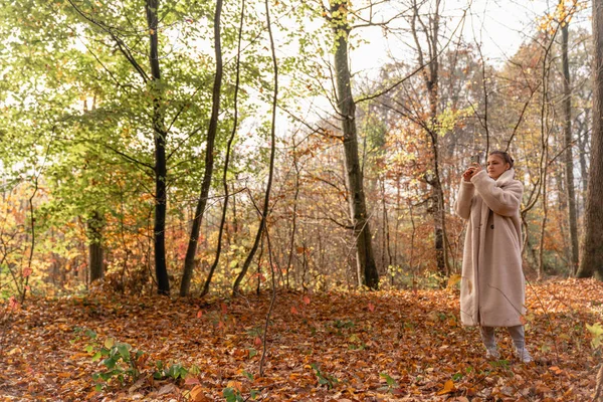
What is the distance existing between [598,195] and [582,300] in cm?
381

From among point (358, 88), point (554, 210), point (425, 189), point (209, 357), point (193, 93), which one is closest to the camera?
point (209, 357)

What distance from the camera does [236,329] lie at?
6445 millimetres

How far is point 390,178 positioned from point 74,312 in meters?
11.2

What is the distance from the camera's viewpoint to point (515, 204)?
12.7 feet

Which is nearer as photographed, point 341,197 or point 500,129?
point 341,197

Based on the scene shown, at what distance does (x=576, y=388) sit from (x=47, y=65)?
9530 millimetres

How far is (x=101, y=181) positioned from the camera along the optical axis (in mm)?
9555

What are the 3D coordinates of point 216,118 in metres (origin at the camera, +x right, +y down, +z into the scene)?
(-1.49, -1.45, 8.01)

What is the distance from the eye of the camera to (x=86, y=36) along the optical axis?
29.2 ft

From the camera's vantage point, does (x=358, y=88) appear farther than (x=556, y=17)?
Yes

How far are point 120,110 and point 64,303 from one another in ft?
11.9

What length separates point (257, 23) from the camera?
9.31 metres

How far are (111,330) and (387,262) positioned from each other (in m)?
15.7

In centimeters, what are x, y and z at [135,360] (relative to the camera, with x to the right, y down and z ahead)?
(-141, 135, 388)

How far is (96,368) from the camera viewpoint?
447 centimetres

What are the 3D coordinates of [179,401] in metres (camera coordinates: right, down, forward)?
(-0.89, 1.46, 3.34)

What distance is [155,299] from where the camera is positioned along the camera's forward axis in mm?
8477

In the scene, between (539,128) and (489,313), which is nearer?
(489,313)

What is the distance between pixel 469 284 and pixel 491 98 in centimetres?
1885

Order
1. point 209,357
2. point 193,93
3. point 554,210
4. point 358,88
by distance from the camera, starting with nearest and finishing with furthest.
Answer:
point 209,357
point 193,93
point 358,88
point 554,210

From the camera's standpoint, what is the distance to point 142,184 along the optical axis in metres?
9.27

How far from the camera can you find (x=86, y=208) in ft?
31.7
